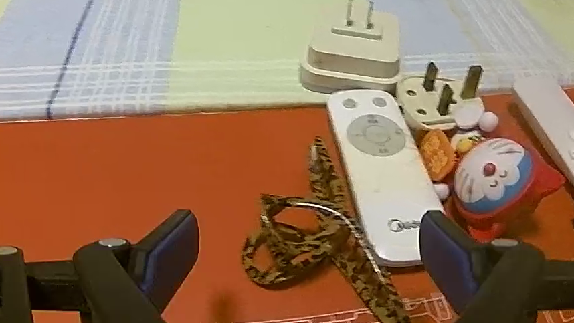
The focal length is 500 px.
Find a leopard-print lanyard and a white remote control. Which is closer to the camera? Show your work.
Leopard-print lanyard: pixel (296, 250), depth: about 20.5 cm
White remote control: pixel (392, 190), depth: about 23.5 cm
Comparison: 20.5 < 23.5
Closer to the camera: leopard-print lanyard
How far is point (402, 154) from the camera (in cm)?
25.3
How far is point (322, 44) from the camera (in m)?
0.296
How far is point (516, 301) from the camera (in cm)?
7.6
